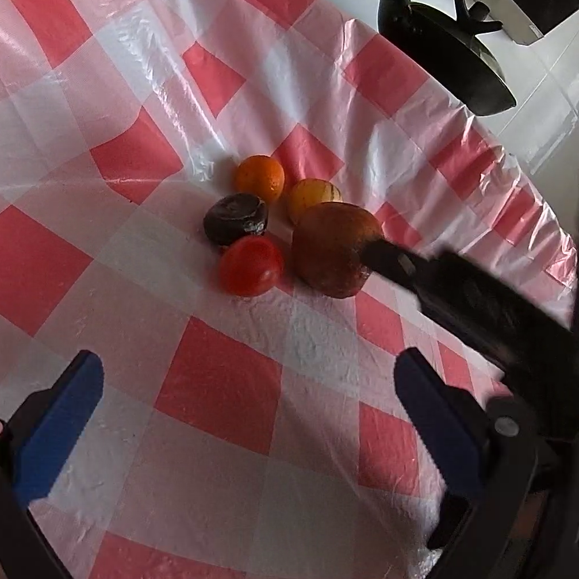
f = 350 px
Should a rope on the black frying pan at column 452, row 48 be pulled rightwards to centre it in the frame?
Answer: No.
After rotating the photo 90 degrees counterclockwise, is the large brown-red fruit at column 332, row 246 lower or higher than the dark fruit at column 235, row 219?
Answer: Higher.
